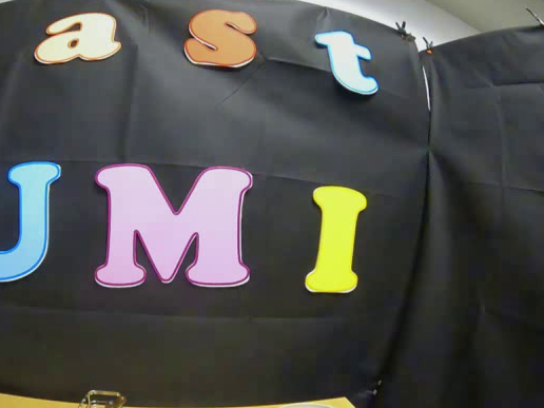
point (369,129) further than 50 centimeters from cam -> yes
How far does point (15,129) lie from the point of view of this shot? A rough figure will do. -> ~67 centimeters
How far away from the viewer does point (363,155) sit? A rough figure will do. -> ~95 centimeters
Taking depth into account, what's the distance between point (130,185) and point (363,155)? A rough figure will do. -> ~62 centimeters
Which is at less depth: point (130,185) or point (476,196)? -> point (130,185)
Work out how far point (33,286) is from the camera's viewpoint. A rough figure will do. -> ~63 centimeters
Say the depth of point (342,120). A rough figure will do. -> ~95 centimeters
